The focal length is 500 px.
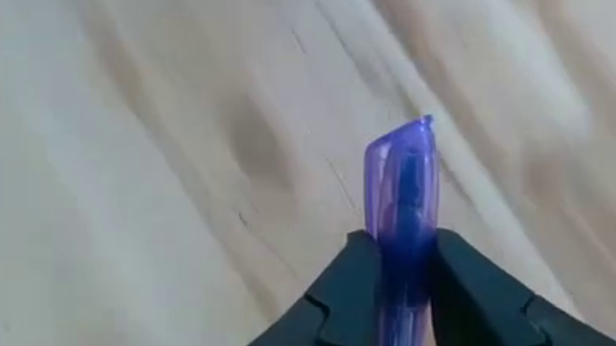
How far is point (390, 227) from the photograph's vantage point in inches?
3.95

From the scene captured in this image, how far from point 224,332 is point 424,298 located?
100mm

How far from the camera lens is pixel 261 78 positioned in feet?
0.608

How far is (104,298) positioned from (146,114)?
6.7cm

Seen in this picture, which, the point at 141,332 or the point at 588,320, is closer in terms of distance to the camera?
the point at 588,320

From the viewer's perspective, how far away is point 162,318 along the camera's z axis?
0.182 m

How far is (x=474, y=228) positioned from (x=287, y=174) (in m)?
0.068

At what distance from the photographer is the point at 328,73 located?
18.2cm

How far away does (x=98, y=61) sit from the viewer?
0.195 m

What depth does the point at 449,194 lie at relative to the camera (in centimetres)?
17.2

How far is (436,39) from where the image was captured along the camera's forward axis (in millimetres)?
178

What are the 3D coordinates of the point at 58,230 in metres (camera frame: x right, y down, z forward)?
(-0.089, 0.021, 0.190)

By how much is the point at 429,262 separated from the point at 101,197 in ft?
0.445

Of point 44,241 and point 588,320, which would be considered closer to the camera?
point 588,320

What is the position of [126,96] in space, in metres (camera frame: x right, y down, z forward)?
(-0.066, -0.028, 0.192)

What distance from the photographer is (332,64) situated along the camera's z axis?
18.2 cm

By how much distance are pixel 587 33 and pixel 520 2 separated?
27mm

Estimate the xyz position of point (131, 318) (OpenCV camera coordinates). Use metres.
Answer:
(-0.061, 0.051, 0.184)

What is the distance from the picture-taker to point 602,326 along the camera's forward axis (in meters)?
0.161

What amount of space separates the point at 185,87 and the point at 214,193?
0.041 metres
